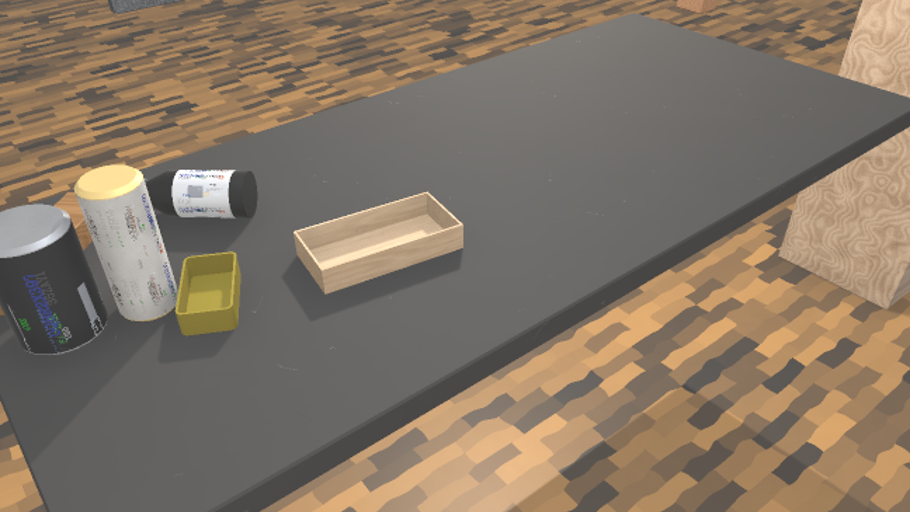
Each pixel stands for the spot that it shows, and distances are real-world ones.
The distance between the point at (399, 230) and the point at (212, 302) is 0.203 m.
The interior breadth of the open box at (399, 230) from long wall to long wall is 0.070 m.
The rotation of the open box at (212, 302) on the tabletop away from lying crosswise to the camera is 79°.
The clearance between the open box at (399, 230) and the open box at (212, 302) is 0.059 m.
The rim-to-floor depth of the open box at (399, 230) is 0.026 m.
